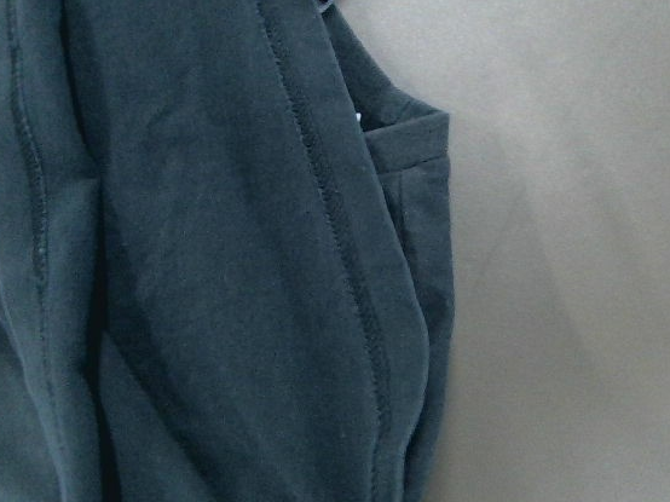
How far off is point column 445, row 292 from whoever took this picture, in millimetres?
194 mm

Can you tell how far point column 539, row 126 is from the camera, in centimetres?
19.7 cm

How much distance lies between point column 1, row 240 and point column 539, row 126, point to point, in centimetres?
18.9 cm

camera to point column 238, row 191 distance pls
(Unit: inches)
7.5 in

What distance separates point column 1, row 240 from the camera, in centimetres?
18.9 cm

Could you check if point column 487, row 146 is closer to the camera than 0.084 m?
no

